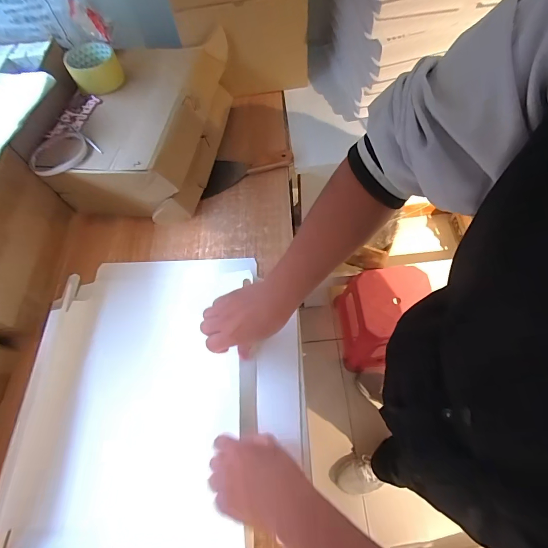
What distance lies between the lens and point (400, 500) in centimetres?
112.7

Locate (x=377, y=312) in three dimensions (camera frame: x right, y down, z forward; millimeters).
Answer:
(320, 119, 1039)

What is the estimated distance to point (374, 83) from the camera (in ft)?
1.961

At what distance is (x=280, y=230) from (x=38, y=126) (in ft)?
1.370

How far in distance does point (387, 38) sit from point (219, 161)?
13.91 inches

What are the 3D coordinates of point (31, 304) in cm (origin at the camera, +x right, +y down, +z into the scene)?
(-38.3, 4.8, 53.0)

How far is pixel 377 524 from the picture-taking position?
1.077 metres

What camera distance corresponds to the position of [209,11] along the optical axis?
61.0 centimetres

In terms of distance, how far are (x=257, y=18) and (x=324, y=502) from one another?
0.793 m

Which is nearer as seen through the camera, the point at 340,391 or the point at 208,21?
the point at 208,21

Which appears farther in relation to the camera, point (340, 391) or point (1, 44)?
point (340, 391)

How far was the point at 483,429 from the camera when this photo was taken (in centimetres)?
34.9

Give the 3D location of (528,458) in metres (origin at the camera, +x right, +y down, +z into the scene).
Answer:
(0.241, 0.174, 0.317)

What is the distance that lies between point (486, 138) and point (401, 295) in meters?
0.904

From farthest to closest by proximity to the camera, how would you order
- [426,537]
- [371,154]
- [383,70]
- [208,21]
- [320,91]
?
[426,537] > [320,91] > [208,21] > [383,70] > [371,154]

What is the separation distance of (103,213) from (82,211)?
34 millimetres

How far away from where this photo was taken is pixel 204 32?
66.2 cm

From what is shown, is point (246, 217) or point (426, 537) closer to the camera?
point (246, 217)

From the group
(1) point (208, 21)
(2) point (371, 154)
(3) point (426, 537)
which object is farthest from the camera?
(3) point (426, 537)

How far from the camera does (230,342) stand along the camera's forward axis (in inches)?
16.77

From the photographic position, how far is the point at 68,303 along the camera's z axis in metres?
0.522

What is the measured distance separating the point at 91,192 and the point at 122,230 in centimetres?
7.8

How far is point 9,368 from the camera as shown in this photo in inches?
19.51
